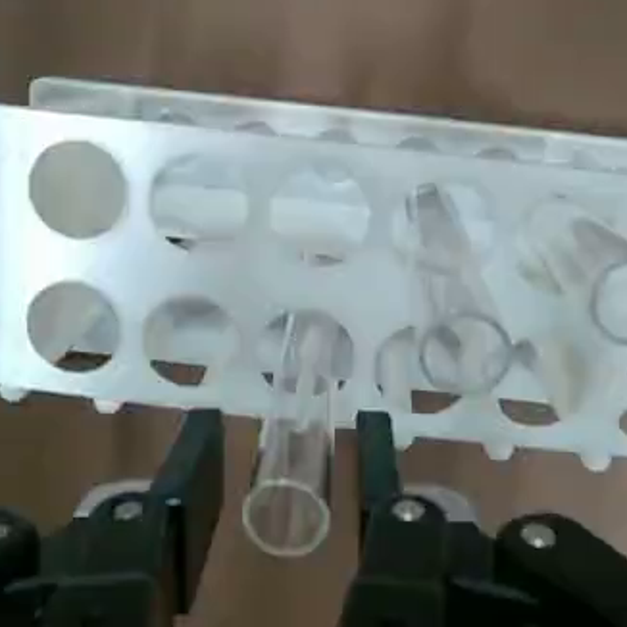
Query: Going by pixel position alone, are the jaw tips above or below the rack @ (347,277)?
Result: The jaw tips appear below the rack @ (347,277) in the image.
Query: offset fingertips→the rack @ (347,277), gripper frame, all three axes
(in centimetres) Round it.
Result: Estimate: 1 centimetre to the right, 3 centimetres up and 2 centimetres forward.
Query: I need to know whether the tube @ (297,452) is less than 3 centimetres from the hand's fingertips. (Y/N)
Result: Y
